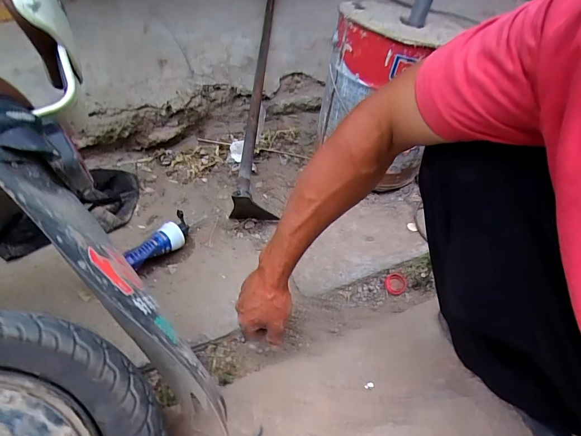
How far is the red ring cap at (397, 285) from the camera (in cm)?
69.1
